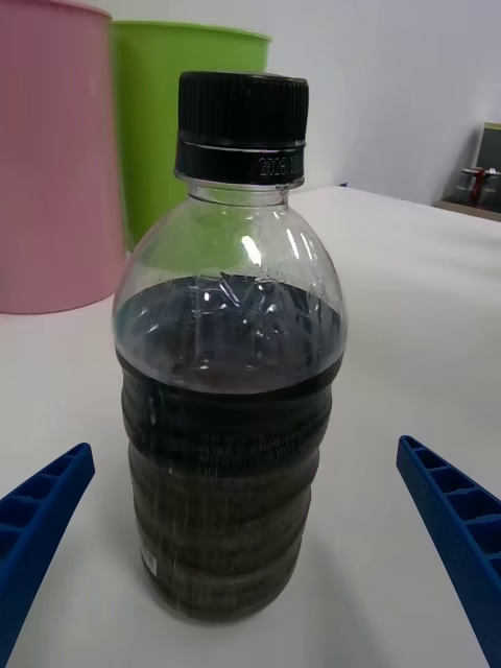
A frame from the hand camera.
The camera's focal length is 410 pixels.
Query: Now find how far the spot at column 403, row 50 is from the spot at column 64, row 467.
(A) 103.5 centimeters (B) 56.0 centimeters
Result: A
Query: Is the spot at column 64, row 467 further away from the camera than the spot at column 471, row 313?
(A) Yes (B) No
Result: B
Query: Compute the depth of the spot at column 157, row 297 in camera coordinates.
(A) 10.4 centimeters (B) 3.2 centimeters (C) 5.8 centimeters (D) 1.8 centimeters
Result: A
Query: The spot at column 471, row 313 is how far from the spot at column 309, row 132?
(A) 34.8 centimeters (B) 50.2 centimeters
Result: B
